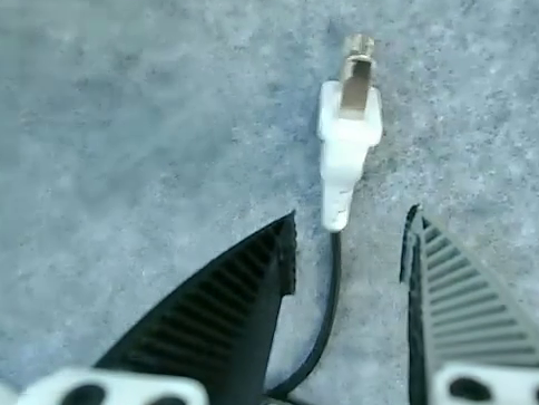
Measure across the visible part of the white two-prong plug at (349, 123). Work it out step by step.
Physical size ≈ 4.9 cm
Edges: (349, 38), (349, 209)
Size in pixels = 209 − 38 = 171 px
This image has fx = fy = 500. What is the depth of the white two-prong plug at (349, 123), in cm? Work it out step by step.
Distance from the camera = focal length × physical size / size in pixels = 500 × 4.9 / 171 = 14.3 cm
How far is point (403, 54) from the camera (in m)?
0.132
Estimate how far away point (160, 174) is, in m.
0.149
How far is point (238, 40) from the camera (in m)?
0.131
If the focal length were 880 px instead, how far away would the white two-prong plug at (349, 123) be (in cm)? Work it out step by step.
Distance from the camera = focal length × physical size / size in pixels = 880 × 4.9 / 171 = 25.2 cm
